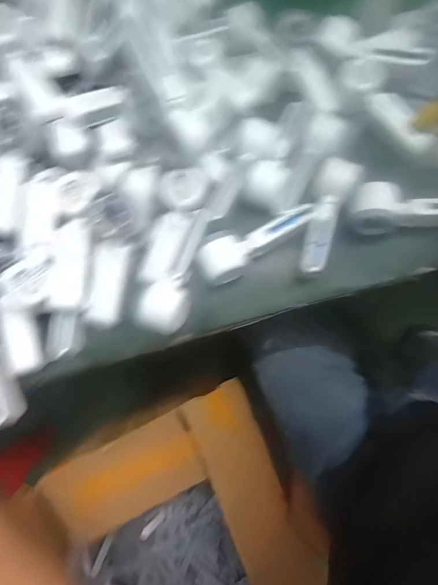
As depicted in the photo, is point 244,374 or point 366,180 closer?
point 366,180

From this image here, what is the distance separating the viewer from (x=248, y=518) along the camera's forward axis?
1.945ft

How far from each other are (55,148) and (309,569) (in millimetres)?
769

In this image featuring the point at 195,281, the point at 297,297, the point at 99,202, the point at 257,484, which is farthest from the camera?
the point at 257,484

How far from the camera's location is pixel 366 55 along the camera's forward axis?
485mm

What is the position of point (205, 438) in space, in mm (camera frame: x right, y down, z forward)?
(-25, 270, 617)

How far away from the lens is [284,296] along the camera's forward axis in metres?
0.49

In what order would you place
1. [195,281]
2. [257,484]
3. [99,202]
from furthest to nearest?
[257,484] > [195,281] > [99,202]

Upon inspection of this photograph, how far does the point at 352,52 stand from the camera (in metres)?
0.48

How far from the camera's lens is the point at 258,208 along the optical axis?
18.42 inches

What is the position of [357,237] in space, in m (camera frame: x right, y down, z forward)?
(0.194, -0.077, 0.464)

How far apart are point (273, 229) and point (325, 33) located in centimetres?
31.6

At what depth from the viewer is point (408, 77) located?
1.593ft

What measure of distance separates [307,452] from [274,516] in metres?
0.13

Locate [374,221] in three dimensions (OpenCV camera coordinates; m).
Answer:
(0.209, -0.095, 0.446)

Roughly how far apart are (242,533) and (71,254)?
0.55m

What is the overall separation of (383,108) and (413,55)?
8.1cm

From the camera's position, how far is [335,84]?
49.6 centimetres

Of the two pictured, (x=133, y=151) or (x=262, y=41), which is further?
(x=262, y=41)

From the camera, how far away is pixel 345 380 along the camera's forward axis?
574 millimetres

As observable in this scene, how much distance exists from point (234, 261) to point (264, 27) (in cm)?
38.2

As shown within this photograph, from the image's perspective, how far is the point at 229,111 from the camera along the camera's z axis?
1.495 ft

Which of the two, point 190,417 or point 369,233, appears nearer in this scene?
point 369,233
